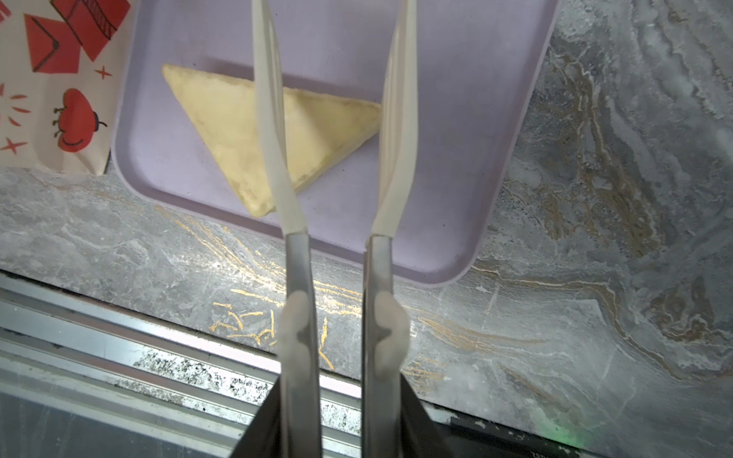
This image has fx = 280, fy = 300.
1. how far between the pale wedge at (215,115) and the lilac tray at (455,115)
[A] 16 centimetres
[B] 36 centimetres
[C] 55 centimetres
[D] 24 centimetres
[A]
2. Give the depth of the pale wedge at (215,115) relative to the camera.
[A] 7 centimetres
[B] 15 centimetres
[C] 32 centimetres
[B]
3. How far away does the lilac tray at (455,115) sit from the point where this was shot?
[A] 21 centimetres
[B] 100 centimetres
[C] 10 centimetres
[D] 46 centimetres
[A]
